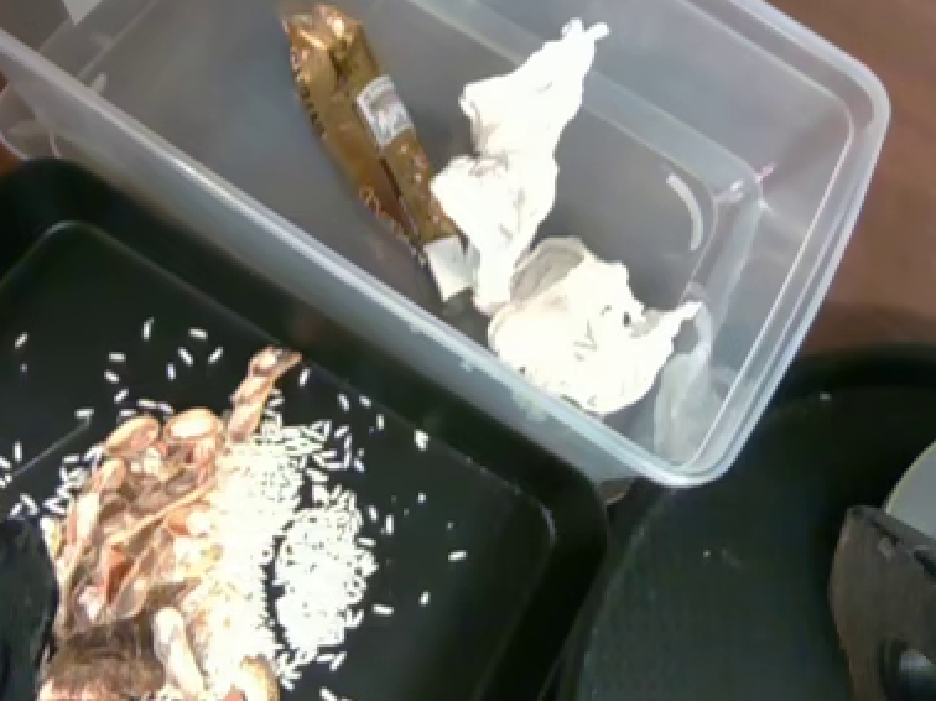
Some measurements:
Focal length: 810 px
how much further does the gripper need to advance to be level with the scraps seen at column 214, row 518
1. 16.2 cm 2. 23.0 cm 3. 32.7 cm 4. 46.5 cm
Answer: 1
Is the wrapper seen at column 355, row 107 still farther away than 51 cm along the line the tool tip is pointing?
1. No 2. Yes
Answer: 1
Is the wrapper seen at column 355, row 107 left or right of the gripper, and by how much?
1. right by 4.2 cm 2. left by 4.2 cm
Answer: 2
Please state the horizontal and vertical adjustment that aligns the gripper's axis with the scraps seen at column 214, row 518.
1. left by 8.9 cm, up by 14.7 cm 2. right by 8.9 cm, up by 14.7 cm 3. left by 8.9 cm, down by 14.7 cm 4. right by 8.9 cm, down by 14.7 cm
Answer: 3
